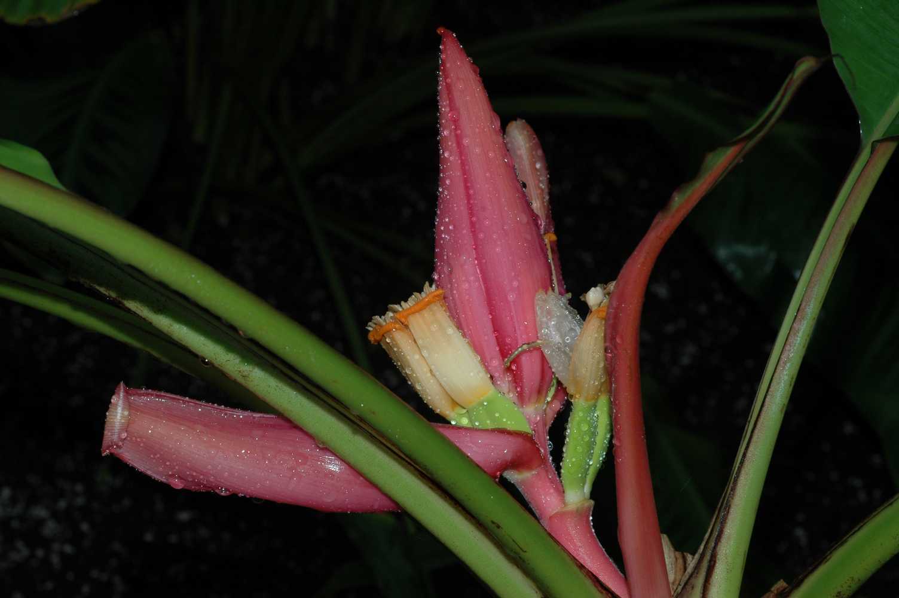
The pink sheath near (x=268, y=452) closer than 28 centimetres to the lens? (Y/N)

N

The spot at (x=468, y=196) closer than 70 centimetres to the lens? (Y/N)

Y

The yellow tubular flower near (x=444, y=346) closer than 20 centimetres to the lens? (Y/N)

N

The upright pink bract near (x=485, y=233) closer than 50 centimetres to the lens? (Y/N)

Y

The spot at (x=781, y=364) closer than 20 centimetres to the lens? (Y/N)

N

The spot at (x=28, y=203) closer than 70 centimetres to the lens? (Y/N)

Y

